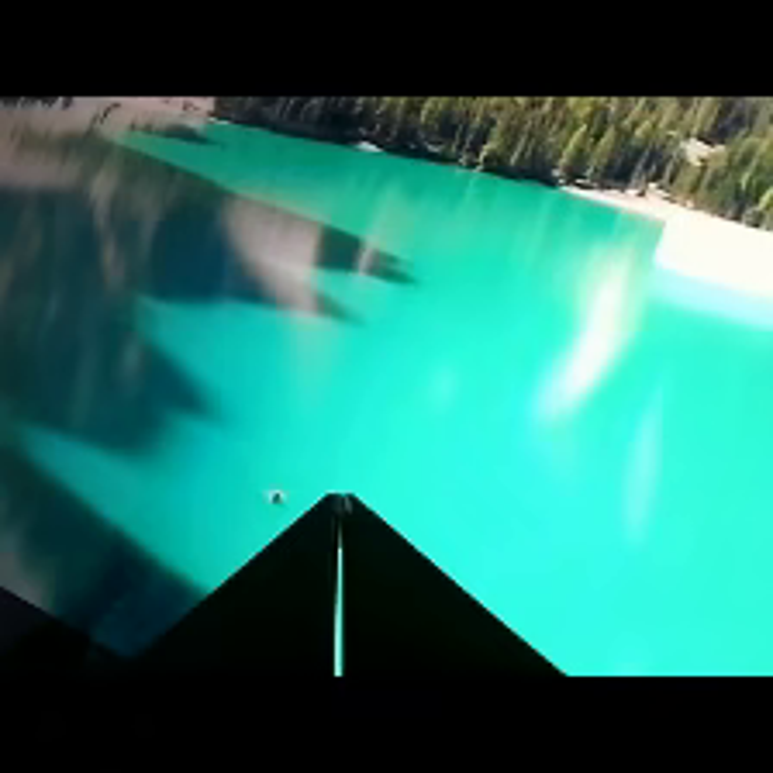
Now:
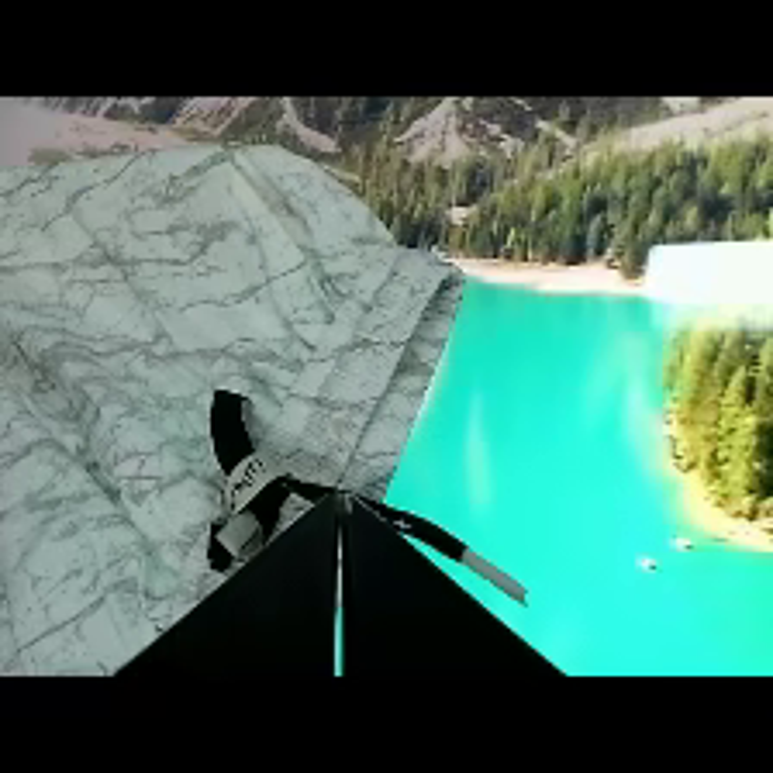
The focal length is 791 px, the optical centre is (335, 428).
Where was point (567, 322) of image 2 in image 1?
out of view
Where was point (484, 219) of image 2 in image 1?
[731, 170]
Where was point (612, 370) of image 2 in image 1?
out of view
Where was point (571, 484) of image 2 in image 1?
[761, 534]
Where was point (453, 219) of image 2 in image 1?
[688, 159]
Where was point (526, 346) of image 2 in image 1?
[744, 349]
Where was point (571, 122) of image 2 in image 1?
out of view
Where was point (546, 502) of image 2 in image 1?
[724, 546]
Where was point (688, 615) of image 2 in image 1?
out of view
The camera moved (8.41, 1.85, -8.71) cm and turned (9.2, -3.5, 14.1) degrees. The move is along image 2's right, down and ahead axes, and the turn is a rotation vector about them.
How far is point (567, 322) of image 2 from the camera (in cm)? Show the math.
Match in image 1: out of view, so can't triangulate
Estimated depth ≈ 40.3 cm
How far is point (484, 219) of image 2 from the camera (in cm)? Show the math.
Match in image 1: (731, 170)
Lens distortion: small
Corrected for the turn = (731, 170) rotated by (-9.2, 3.5, -14.1) degrees = (713, 207)
Parallax in x = 713 - 484 = 229 px
Pixels from centre = 713 - 335 = 378 px
Depth = (focal length × move right - pixels from centre × move ahead) / parallax = (791 × 8.41 - 378 × (-8.71)) / 229 = (6652.31 - (-3292.38)) / 229 = 9944.69 / 229 = 43.4 cm
